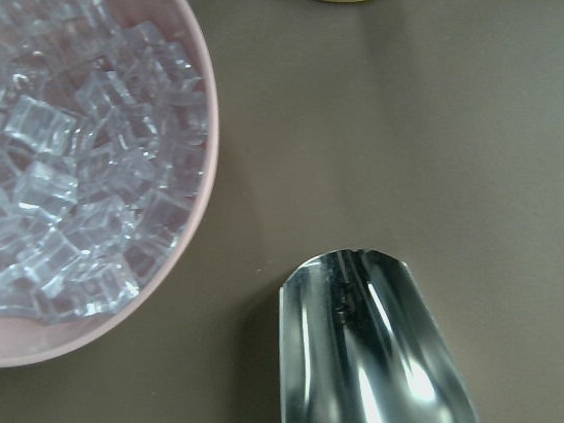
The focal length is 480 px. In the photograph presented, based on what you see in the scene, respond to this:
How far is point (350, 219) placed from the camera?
29.1cm

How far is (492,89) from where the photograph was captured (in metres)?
0.286

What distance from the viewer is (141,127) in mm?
268

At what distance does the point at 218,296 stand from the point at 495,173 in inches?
7.19

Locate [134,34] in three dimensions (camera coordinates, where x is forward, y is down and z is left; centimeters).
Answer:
(25.6, -9.6, 8.0)

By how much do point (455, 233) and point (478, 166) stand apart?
0.042 metres

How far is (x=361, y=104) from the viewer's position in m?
0.293

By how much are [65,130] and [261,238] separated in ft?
0.436

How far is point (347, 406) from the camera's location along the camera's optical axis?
25.6 centimetres

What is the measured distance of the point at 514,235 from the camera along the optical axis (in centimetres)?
28.2

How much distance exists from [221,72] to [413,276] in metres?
0.173

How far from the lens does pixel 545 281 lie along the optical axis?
0.279m

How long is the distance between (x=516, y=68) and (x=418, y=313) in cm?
15.5

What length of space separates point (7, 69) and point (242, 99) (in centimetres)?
13.9

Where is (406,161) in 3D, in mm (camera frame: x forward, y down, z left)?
(289, -30, -74)

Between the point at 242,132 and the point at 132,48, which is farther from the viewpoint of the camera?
the point at 242,132

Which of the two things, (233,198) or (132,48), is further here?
(233,198)

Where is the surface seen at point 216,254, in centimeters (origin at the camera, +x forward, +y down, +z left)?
(29.9, 2.7, 4.1)

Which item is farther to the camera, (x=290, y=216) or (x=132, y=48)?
(x=290, y=216)

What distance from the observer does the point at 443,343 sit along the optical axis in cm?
26.5

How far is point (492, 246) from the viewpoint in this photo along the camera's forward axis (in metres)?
0.283
